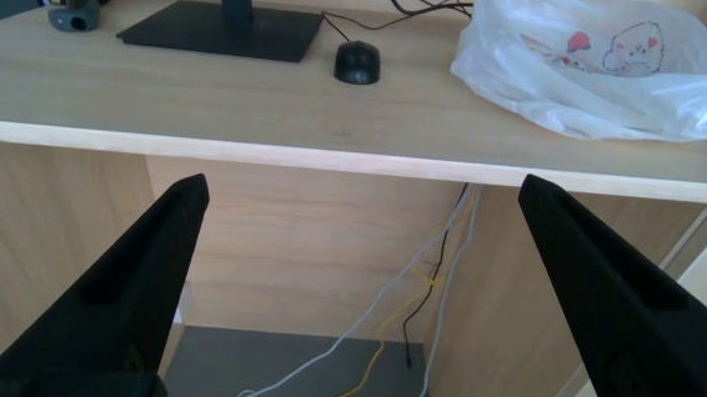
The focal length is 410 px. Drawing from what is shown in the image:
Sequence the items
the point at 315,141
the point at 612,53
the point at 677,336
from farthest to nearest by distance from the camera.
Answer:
the point at 612,53
the point at 315,141
the point at 677,336

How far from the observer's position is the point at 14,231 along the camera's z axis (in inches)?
22.19

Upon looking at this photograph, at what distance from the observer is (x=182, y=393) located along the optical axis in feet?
3.693

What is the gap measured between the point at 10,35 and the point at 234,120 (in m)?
0.364

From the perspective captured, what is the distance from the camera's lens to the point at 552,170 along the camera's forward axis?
0.337 m

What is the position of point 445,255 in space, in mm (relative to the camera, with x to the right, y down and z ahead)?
(227, 141, 1022)

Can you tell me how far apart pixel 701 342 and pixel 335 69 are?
0.435 meters

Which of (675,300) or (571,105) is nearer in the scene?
(675,300)

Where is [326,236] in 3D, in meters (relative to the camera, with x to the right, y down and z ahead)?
(-0.067, 0.097, 1.034)

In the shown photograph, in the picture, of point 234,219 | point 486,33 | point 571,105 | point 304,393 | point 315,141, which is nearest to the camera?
point 315,141

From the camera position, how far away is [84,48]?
1.545 feet

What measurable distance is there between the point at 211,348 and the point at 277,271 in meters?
0.359

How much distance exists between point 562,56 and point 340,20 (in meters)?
0.335

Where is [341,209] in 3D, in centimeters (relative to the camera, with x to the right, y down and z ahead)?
(-2.7, 2.6, 98.0)

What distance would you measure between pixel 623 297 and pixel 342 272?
3.424 feet

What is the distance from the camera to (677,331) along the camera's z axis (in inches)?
3.04

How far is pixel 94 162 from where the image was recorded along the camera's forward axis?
0.719 meters

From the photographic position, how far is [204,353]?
1.214 m

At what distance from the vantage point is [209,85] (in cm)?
41.7

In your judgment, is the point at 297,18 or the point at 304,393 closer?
the point at 297,18

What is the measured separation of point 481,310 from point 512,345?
0.447 feet

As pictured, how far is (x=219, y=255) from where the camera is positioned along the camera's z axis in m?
1.091

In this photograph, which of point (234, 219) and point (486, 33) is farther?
point (234, 219)
